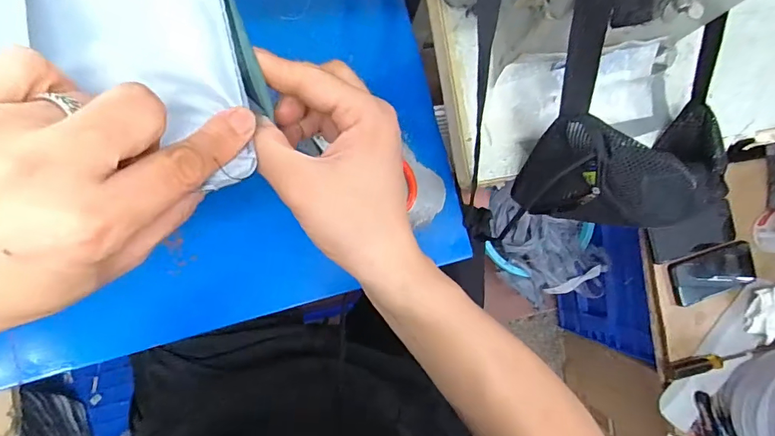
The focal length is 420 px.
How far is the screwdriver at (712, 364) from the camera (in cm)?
73.1
